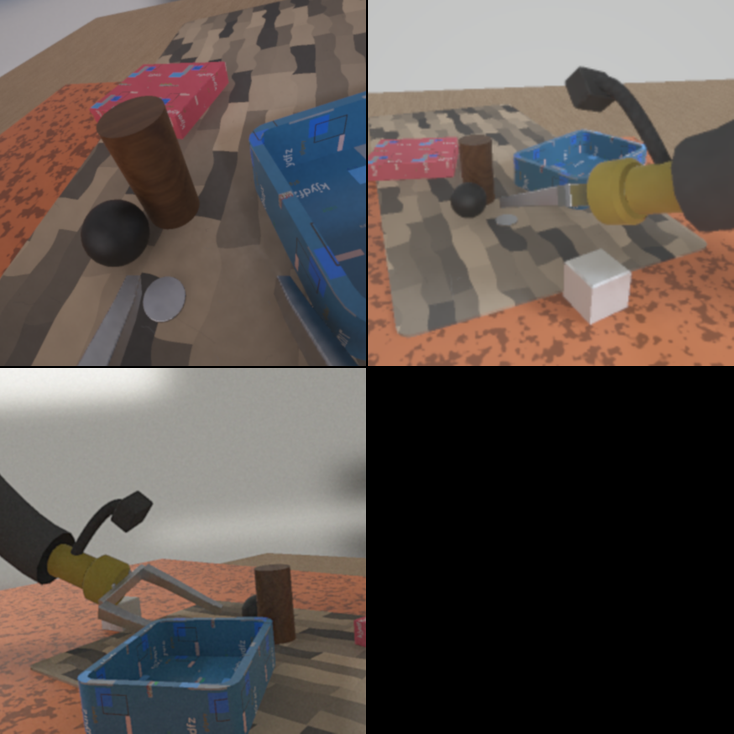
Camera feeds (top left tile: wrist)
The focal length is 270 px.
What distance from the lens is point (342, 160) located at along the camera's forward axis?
0.172 m

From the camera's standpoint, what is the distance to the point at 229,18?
45.1 centimetres

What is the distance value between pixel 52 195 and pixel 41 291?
98 mm

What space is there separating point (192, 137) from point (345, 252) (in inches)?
6.04

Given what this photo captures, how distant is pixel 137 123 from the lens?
129 millimetres

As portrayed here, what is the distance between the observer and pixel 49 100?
420mm

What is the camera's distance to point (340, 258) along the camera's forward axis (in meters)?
0.131

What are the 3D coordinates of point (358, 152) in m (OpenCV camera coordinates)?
(0.116, -0.020, 0.173)

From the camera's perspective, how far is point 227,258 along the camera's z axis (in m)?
0.151

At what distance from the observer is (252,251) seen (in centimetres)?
15.0

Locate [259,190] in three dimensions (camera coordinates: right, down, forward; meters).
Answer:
(0.048, 0.004, 0.165)

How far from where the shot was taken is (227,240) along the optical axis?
15.9 cm

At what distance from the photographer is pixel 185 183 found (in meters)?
0.160

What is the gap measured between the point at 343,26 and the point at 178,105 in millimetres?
240

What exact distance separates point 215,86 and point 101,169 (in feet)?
0.462

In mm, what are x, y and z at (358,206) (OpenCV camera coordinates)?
(98, 13, 147)
